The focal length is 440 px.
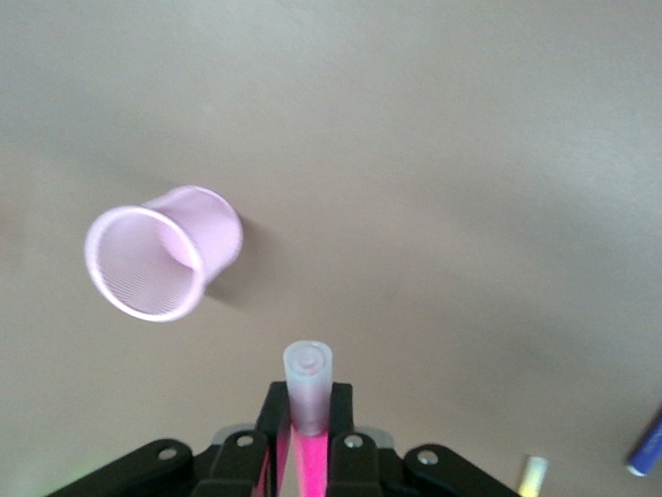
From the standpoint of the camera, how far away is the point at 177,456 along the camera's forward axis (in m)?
0.11

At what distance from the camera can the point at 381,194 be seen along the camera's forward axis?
14.89 inches

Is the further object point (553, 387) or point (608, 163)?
point (553, 387)

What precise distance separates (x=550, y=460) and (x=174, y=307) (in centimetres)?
40.2

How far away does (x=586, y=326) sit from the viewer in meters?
0.39

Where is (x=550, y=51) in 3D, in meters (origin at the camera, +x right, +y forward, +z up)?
(0.163, 0.325, 0.146)

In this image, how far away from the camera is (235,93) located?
1.211ft

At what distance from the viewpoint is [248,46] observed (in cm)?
35.6

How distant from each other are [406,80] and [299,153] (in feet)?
0.34

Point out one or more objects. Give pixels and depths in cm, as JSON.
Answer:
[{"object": "magenta-pink marker", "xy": [309, 376], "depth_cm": 13.6}, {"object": "yellow pen", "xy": [533, 478], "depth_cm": 44.4}, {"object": "pale pink cup", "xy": [162, 253], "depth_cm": 41.1}]

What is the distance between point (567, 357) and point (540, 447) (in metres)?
0.11

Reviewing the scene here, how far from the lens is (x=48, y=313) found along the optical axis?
47.4 centimetres

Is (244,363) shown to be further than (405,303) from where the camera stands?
Yes

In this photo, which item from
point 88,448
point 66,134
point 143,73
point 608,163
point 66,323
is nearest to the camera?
point 608,163

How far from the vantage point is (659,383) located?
0.40 meters

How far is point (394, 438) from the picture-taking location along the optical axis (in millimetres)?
459

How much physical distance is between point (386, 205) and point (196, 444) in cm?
35.7

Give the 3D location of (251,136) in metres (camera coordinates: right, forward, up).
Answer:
(-0.068, 0.379, 0.096)
